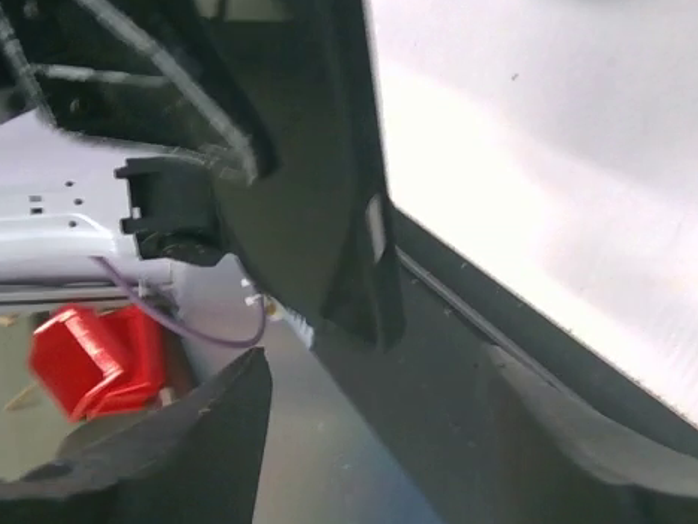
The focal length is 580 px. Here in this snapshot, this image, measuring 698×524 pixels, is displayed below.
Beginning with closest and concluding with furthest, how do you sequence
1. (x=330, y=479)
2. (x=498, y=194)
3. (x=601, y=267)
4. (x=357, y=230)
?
(x=357, y=230) < (x=601, y=267) < (x=498, y=194) < (x=330, y=479)

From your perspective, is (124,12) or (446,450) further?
(446,450)

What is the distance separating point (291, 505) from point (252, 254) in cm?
43.5

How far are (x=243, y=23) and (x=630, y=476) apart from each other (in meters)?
0.128

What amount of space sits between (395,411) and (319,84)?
0.331 m

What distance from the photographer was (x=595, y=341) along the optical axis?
0.292 m

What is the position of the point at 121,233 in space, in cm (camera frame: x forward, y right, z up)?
(46.5, -17.7, 2.2)

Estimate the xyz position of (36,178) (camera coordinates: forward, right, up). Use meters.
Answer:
(0.456, -0.237, 0.063)

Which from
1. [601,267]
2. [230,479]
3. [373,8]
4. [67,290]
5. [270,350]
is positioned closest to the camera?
[230,479]

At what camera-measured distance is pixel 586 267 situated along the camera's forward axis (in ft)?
0.973

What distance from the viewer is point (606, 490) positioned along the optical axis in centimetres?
6.3

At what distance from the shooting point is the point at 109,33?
0.166m

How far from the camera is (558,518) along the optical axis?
0.079 meters

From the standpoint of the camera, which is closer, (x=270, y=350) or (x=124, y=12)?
(x=124, y=12)

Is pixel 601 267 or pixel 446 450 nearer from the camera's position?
pixel 601 267

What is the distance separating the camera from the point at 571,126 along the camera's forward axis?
0.305 metres

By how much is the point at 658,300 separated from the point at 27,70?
26.6 centimetres

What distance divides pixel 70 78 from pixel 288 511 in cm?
49.6

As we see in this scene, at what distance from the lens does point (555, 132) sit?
0.314 meters

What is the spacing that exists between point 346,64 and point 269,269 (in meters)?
0.093

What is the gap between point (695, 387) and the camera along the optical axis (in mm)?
249

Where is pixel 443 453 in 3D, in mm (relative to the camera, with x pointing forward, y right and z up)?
(380, 63, -128)

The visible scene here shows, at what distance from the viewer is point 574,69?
0.996 feet
